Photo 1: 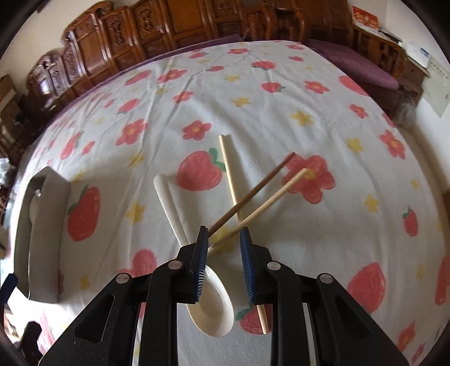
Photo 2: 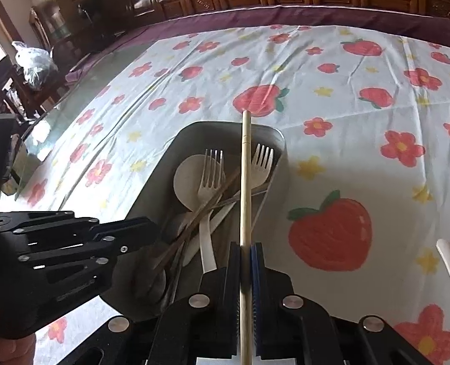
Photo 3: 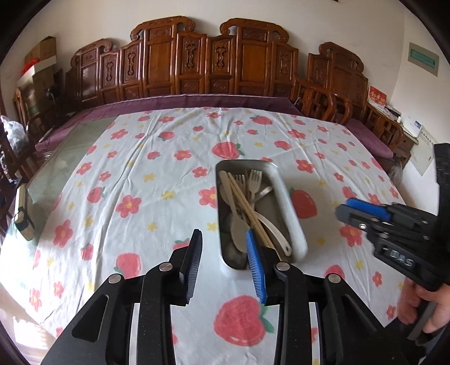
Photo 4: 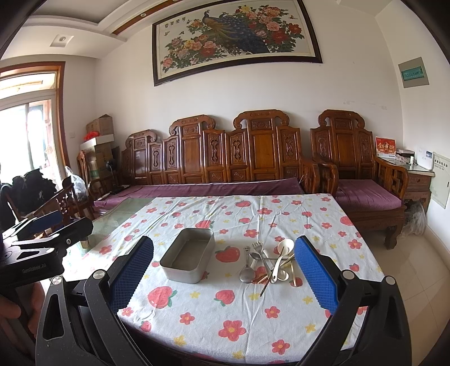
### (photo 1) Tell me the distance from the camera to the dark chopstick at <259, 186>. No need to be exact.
6in

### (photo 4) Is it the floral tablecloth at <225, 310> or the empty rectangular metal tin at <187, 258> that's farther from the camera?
the empty rectangular metal tin

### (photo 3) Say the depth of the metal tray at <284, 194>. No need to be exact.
11in

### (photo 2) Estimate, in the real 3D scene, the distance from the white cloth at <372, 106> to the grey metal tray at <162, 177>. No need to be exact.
11in

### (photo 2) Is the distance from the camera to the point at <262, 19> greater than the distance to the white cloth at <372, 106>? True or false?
true

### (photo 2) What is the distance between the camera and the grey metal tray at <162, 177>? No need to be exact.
10in

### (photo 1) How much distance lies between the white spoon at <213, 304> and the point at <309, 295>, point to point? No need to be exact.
3in

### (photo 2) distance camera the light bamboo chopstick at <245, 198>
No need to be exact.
6in

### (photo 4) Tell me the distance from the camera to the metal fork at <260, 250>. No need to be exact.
20in

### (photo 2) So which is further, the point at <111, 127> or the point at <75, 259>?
the point at <111, 127>

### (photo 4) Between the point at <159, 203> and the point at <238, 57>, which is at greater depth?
the point at <238, 57>

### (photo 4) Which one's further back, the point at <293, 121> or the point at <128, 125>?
the point at <128, 125>

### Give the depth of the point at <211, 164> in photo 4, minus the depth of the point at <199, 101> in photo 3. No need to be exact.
27in

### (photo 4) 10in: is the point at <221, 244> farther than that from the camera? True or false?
true

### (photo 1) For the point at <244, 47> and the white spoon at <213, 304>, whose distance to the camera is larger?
the point at <244, 47>

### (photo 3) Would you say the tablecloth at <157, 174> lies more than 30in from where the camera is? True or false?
false

